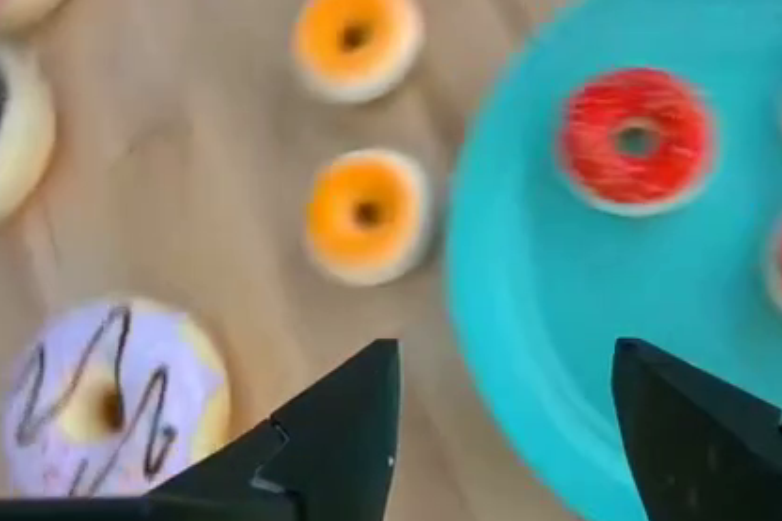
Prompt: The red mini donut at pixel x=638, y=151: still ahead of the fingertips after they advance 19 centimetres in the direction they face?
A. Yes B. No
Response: B

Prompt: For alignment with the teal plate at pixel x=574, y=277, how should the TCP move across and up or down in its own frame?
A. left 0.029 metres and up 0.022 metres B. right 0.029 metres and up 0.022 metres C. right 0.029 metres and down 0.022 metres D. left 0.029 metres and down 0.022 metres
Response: C

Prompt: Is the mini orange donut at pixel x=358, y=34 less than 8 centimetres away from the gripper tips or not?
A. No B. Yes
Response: A

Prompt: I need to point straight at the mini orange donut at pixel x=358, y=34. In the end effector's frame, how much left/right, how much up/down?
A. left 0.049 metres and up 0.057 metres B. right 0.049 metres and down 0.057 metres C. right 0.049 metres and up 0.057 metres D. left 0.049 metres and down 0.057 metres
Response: A

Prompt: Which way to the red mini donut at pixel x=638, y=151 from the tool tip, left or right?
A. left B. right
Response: B

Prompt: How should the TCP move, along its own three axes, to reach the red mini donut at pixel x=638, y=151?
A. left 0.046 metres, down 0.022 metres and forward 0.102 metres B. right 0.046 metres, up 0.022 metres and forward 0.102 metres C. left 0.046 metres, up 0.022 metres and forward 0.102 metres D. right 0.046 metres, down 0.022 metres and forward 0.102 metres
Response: B

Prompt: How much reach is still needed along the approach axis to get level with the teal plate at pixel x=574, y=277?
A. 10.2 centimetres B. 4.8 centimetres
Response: A

